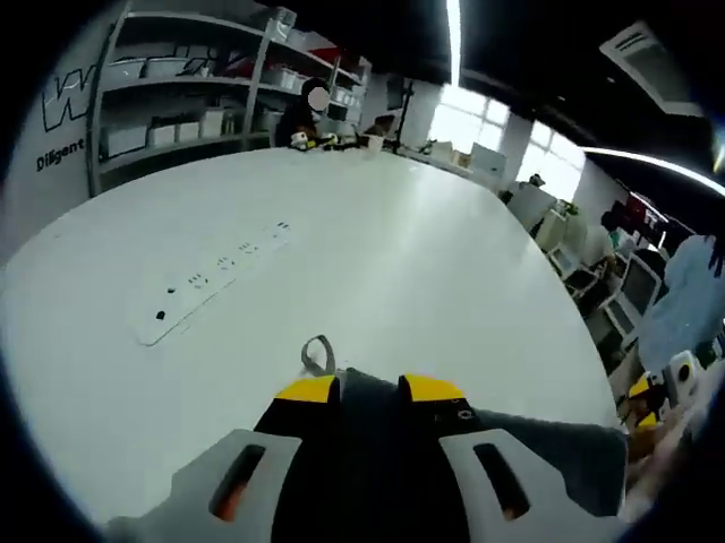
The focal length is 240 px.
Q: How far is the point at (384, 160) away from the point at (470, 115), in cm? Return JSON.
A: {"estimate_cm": 499.7}
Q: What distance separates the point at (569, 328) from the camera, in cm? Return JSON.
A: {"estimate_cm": 30.4}
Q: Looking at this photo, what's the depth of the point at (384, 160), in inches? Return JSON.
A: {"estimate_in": 49.3}
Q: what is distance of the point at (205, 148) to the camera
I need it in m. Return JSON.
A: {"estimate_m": 1.962}
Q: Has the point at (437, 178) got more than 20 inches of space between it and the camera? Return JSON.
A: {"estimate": true}
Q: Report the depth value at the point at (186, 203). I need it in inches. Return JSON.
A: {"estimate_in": 13.8}
